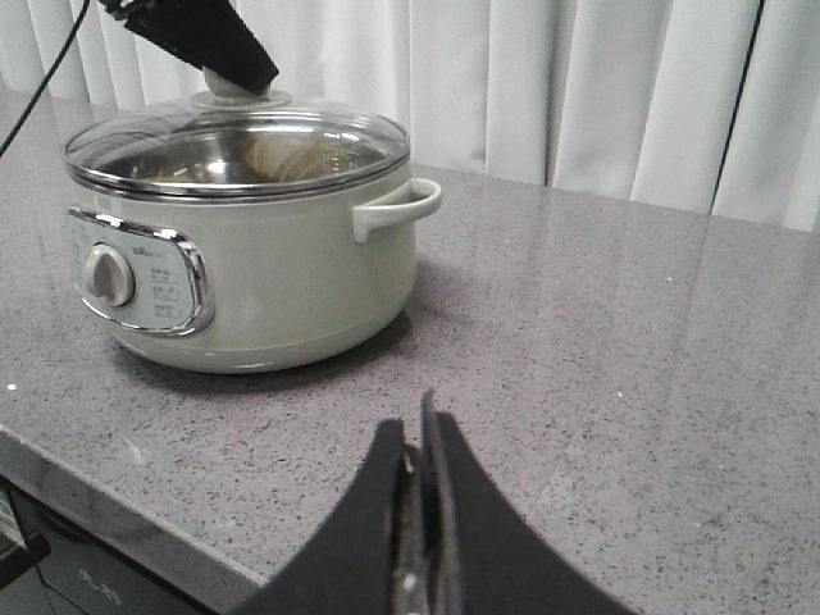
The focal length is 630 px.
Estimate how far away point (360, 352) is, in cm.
46.4
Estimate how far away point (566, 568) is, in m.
0.069
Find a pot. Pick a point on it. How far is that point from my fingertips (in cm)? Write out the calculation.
Where the fingertips would meet: at (422, 465), depth ~ 11.7 cm
Pot: at (244, 229), depth ~ 36.5 cm
Forward = object depth - fingertip depth = 36.5 - 11.7 = 24.8 cm
Right of the fingertips ~ -9.7 cm
Down from the fingertips ~ -6.8 cm
Distance = sqrt(forward**2 + right**2 + down**2) = sqrt(24.8**2 + (-9.7)**2 + (-6.8)**2) = 27.5 cm
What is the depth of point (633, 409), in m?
0.410
